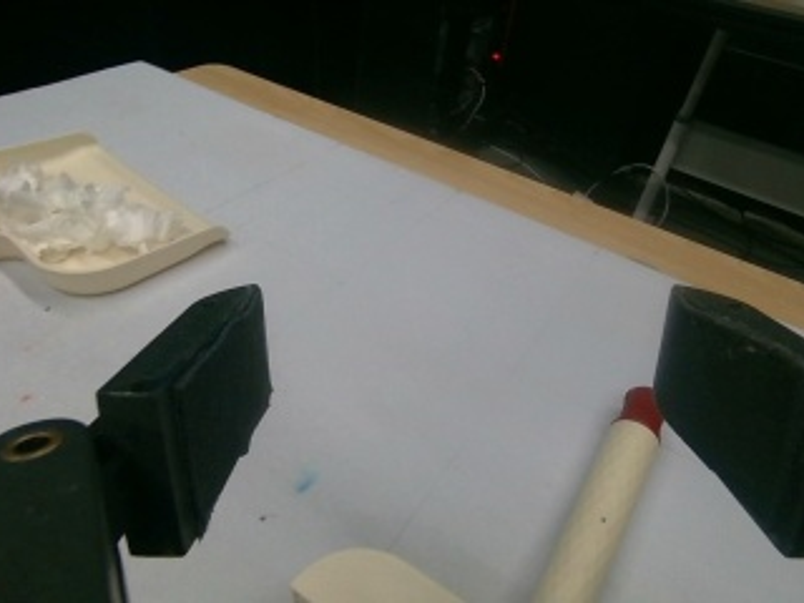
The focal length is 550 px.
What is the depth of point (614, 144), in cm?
168.0
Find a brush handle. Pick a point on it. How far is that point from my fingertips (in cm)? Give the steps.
Where the fingertips would meet: at (461, 333), depth ≈ 11.2 cm
Brush handle: at (591, 533), depth ≈ 20.9 cm
Ahead = object depth − fingertip depth = 20.9 − 11.2 = 9.7 cm
Right of the fingertips ≈ 5.8 cm
Down from the fingertips ≈ 8.3 cm
Distance = √(ahead² + right² + down²) = √(9.7² + 5.8² + 8.3²) = 14.0 cm
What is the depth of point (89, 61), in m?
1.058
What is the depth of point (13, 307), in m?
0.294
